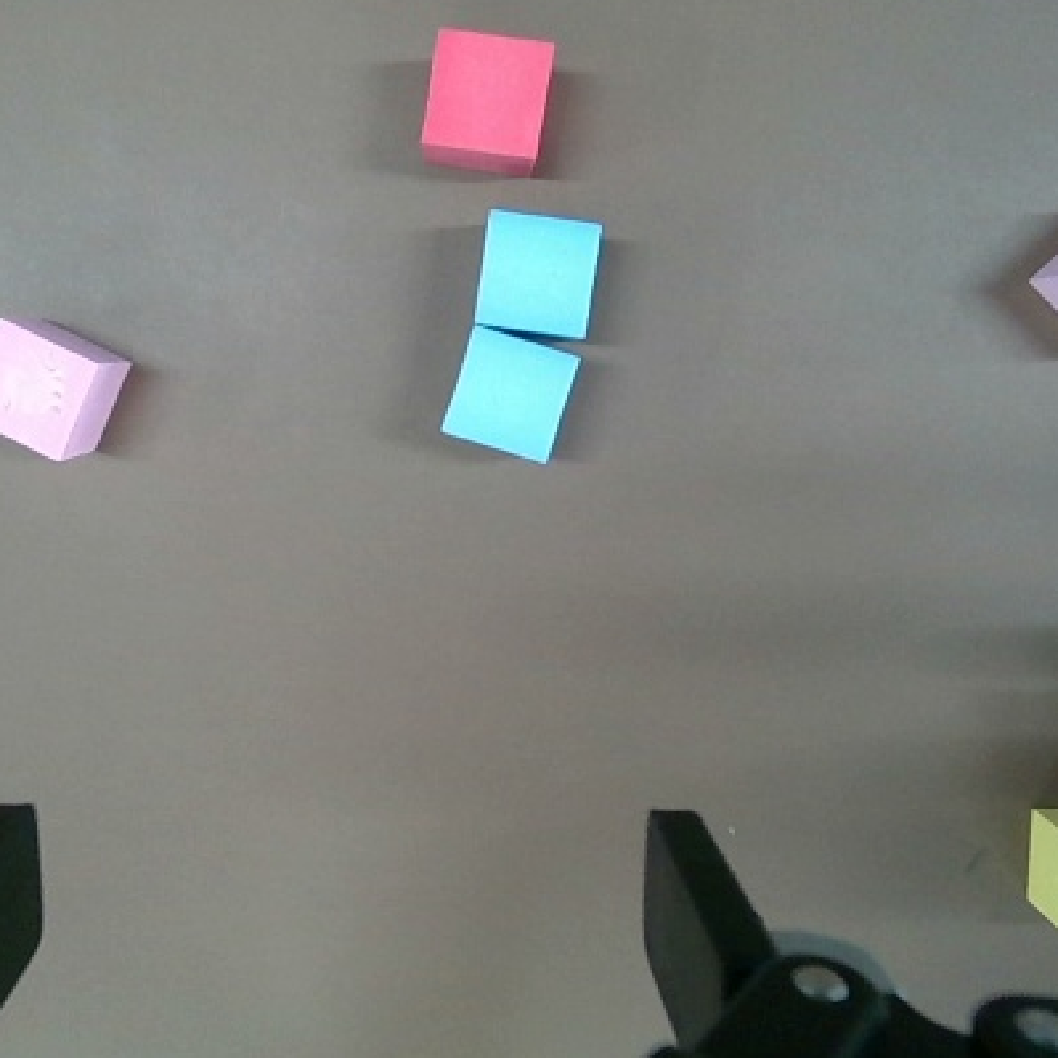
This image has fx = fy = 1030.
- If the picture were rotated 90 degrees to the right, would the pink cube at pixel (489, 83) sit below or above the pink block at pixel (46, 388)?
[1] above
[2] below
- 2
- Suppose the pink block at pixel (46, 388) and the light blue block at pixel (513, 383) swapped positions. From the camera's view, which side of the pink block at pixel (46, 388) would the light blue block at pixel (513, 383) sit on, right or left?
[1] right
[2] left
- 2
